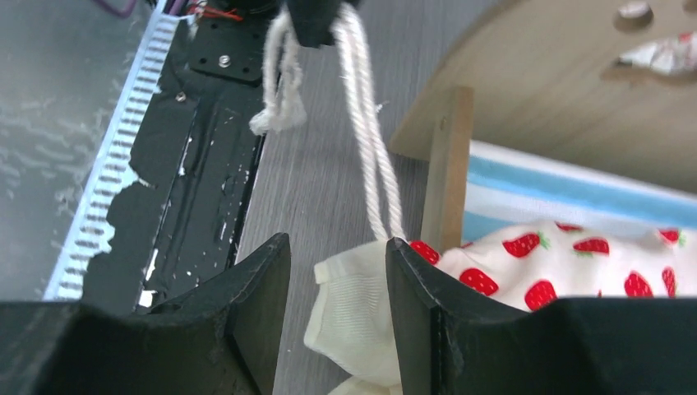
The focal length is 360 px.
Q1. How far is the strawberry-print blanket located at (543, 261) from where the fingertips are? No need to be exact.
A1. 4 inches

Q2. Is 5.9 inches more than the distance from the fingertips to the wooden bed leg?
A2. yes

